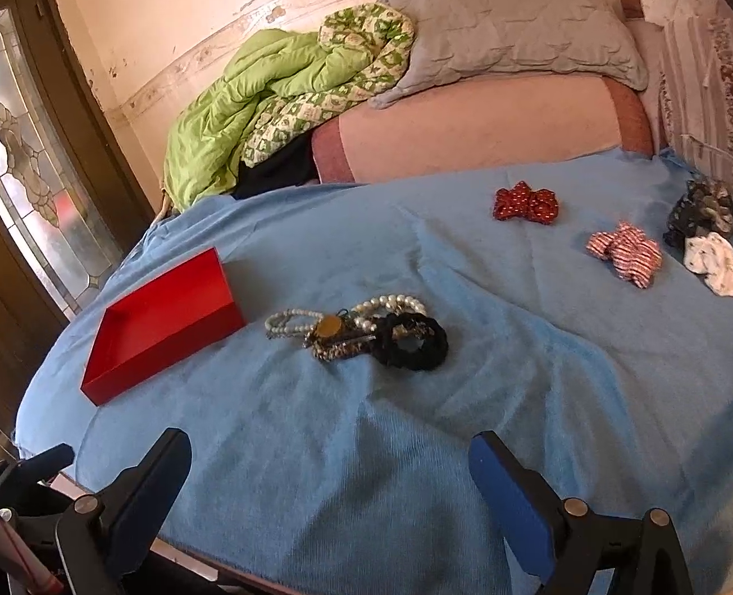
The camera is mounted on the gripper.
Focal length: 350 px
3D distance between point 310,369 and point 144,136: 56.0 inches
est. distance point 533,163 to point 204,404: 27.0 inches
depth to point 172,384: 13.0 inches
